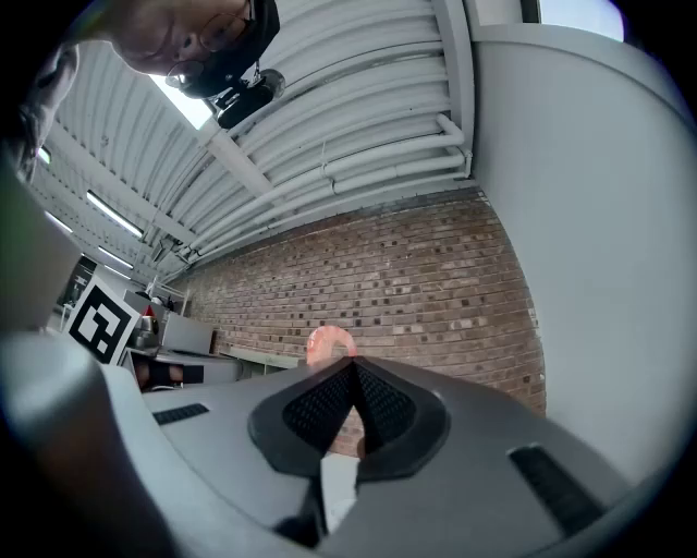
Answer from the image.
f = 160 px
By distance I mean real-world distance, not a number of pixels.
From point (229, 231), how far is point (334, 167)? 55.3 in
What distance is point (374, 215) from the camera at? 50.4 in
Give the 3D distance separating point (341, 129) and point (454, 363). 68.3 in
I need the actual distance from point (333, 323) to point (374, 215), not the on-screen one. 34.9 in
Identify whichever of point (229, 231) and point (341, 129) lies farther from the camera. point (229, 231)
How far away from the viewer does point (333, 323) sit? 40.3 in
Note to self: check how much farther point (334, 167) is from the camera than point (454, 363). 12.0 in
